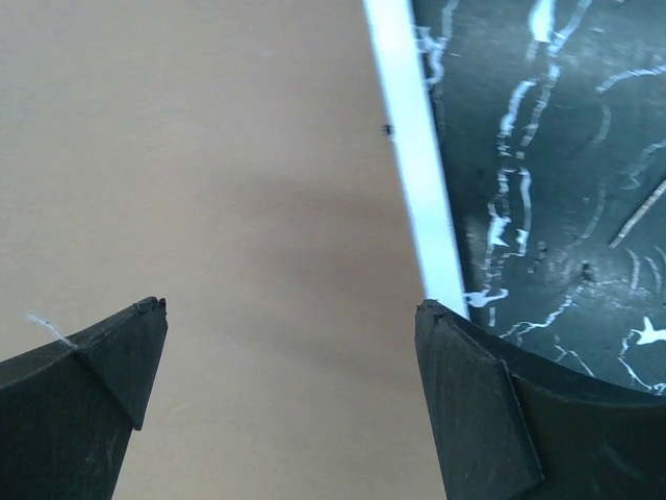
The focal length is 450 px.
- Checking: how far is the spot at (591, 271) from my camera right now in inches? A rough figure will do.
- 9 in.
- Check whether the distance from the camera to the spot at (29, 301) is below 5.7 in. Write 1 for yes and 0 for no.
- 0
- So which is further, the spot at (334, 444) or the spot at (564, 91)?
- The spot at (334, 444).
